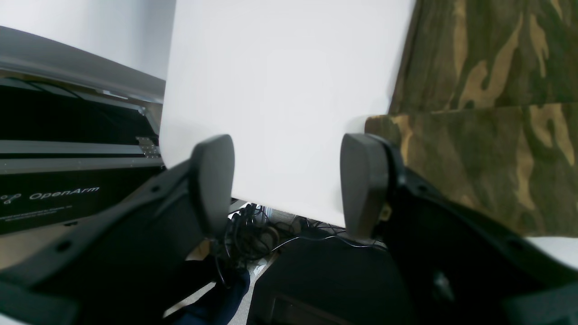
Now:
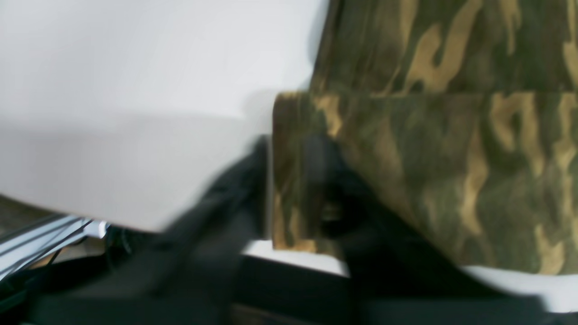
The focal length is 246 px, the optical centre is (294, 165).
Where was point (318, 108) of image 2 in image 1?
[394, 123]
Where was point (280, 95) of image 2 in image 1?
[369, 117]
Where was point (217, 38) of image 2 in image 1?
[329, 87]
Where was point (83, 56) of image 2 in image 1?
[251, 104]
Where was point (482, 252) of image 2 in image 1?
[535, 222]
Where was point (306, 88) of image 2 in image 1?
[386, 113]
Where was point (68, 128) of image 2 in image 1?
[240, 146]
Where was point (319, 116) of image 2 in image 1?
[395, 128]
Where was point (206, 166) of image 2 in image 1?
[321, 165]
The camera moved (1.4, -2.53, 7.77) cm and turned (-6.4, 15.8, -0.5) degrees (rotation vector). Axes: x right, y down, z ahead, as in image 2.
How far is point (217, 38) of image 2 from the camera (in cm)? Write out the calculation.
In image 1: (329, 87)
Lens distortion: small
Without the rotation = (329, 87) rotated by (6.4, -15.8, 0.5) degrees = (262, 56)
Parallax in x = 262 - 217 = 45 px
Pixels from centre = 262 - 294 = -32 px
Depth = (focal length · move right - pixels from centre · move ahead) / parallax = (246 · 1.4 - (-32) · 7.77) / 45 = (344.4 - (-248.64)) / 45 = 593.04 / 45 = 13.2 cm
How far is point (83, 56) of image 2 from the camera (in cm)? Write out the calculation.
In image 1: (251, 104)
Lens distortion: small
Without the rotation = (251, 104) rotated by (6.4, -15.8, 0.5) degrees = (173, 66)
Parallax in x = 173 - 83 = 90 px
Pixels from centre = 173 - 294 = -121 px
Depth = (focal length · move right - pixels from centre · move ahead) / parallax = (246 · 1.4 - (-121) · 7.77) / 90 = (344.4 - (-940.17)) / 90 = 1284.57 / 90 = 14.3 cm
